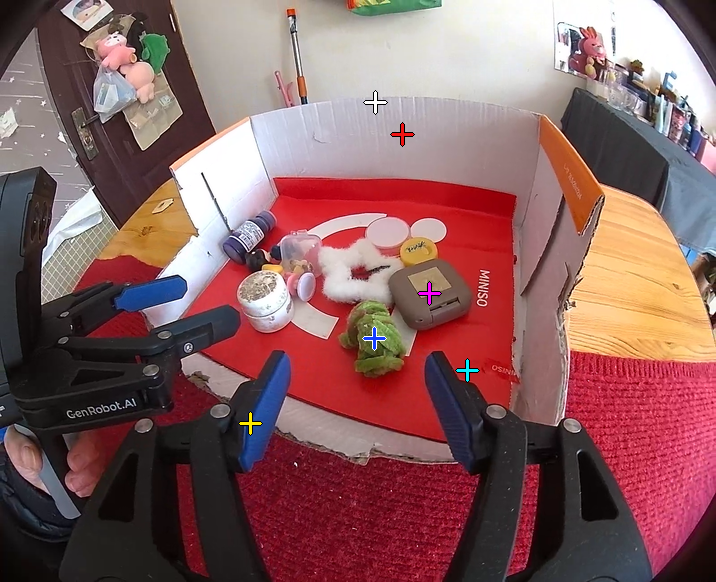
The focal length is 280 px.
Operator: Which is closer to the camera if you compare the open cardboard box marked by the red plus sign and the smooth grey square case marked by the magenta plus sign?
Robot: the smooth grey square case
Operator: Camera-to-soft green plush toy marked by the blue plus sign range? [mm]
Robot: about 146 millimetres
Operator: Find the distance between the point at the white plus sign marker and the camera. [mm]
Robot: about 194 millimetres
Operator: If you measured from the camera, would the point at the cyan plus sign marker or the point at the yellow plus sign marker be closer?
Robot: the point at the yellow plus sign marker
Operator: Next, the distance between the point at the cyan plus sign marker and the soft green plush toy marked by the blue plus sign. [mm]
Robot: about 60 millimetres
